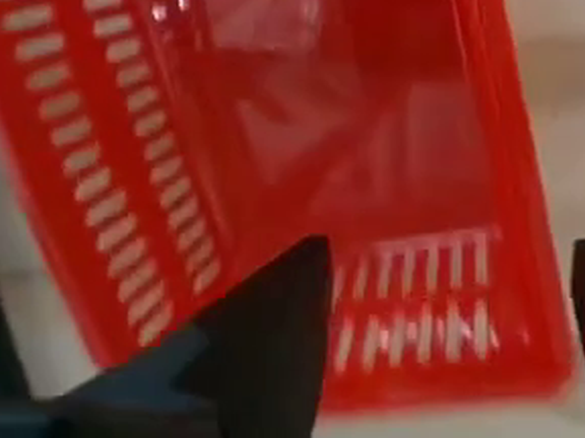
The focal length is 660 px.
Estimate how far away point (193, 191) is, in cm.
20.9
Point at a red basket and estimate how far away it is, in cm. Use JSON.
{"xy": [226, 43], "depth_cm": 20.4}
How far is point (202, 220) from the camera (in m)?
0.210
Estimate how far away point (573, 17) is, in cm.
19.1
